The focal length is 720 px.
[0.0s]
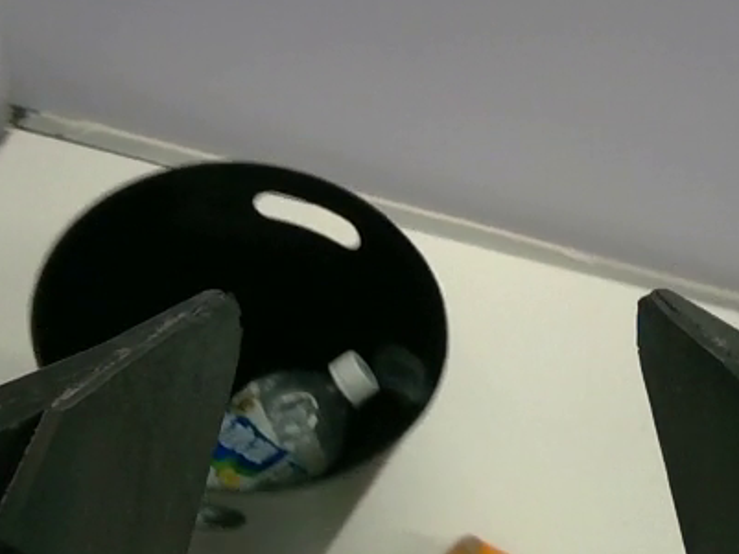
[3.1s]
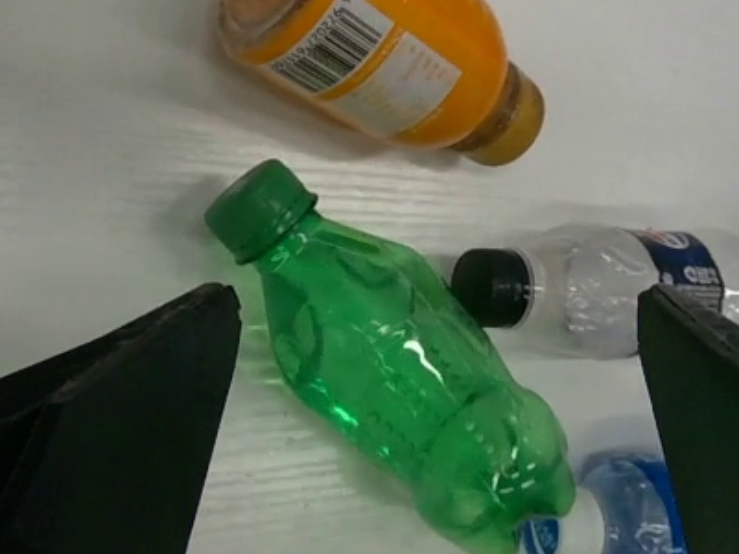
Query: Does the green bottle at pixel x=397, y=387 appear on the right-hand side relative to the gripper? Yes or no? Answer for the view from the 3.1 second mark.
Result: No.
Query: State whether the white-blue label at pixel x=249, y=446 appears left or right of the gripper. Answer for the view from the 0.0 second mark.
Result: Left.
